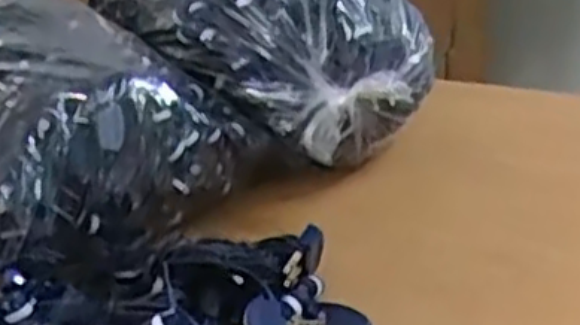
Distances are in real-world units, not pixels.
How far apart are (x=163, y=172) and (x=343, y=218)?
0.11 metres

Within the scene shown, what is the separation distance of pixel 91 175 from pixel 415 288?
6.97 inches

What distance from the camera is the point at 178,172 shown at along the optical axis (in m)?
0.51

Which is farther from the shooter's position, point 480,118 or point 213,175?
point 480,118

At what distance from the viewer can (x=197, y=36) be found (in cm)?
54.4

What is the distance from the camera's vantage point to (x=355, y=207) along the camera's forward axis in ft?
1.85

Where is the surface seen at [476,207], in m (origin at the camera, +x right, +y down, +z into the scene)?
(0.115, 0.028, 0.557)

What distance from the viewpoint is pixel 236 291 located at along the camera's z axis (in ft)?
1.51

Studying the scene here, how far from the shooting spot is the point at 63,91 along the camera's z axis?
18.91 inches

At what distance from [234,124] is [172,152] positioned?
0.04 metres

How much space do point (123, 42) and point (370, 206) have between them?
178 millimetres

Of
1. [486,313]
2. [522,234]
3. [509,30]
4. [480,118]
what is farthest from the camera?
[509,30]

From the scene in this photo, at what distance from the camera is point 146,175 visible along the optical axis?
500 mm

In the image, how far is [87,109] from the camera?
0.48 metres

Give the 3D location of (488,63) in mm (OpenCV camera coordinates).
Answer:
(378, -190, 1724)

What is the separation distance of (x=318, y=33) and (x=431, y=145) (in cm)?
15.1

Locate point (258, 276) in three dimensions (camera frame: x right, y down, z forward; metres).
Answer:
(-0.015, 0.054, 0.440)

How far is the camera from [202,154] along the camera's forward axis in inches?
20.48

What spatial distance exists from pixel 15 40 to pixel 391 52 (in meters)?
0.21

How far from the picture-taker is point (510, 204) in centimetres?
54.9

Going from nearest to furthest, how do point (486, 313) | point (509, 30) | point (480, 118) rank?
1. point (486, 313)
2. point (480, 118)
3. point (509, 30)

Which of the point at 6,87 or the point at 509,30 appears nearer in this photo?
the point at 6,87
